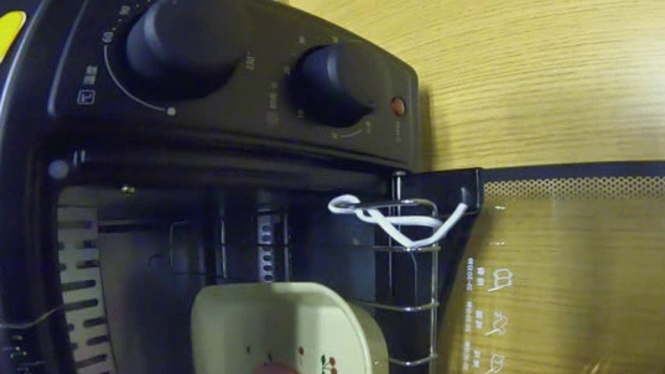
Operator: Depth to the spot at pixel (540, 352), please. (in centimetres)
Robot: 17.0 centimetres
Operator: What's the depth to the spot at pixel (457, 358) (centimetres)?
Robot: 20.2 centimetres
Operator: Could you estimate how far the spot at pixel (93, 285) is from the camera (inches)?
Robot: 6.4 inches
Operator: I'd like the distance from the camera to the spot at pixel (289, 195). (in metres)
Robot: 0.169 metres
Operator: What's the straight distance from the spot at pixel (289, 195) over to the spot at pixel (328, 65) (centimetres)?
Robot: 6.3 centimetres
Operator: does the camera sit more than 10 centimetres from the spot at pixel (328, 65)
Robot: yes
